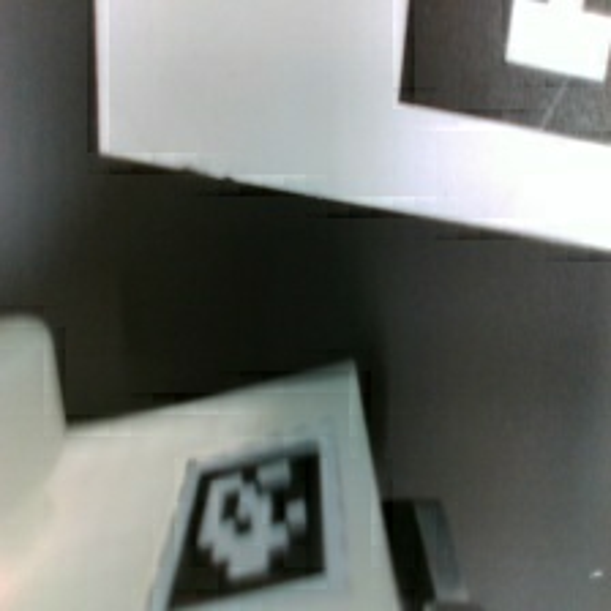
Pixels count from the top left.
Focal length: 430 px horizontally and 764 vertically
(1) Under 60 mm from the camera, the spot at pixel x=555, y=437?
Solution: no
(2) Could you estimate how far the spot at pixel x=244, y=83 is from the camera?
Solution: 77 mm
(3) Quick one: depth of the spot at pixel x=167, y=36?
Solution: 75 mm
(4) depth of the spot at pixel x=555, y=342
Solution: 88 mm
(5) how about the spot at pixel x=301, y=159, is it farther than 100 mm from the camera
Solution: no
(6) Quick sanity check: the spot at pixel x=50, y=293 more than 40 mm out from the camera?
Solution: yes
